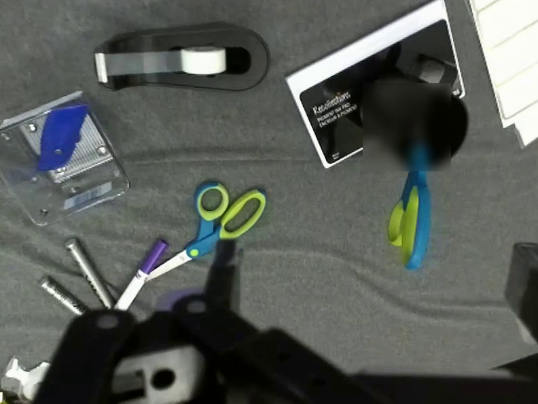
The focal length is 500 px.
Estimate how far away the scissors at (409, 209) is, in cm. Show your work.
Real size ≈ 11.9 cm
Edge pixels: (407, 268), (411, 154)
Size in the image = √((411 - 407)² + (268 - 154)²) = 114 px
Distance from the camera = focal length · real size / size in the image = 500 · 11.9 / 114 = 52.2 cm
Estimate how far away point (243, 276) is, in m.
0.679
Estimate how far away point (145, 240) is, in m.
0.619
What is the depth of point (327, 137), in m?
0.611
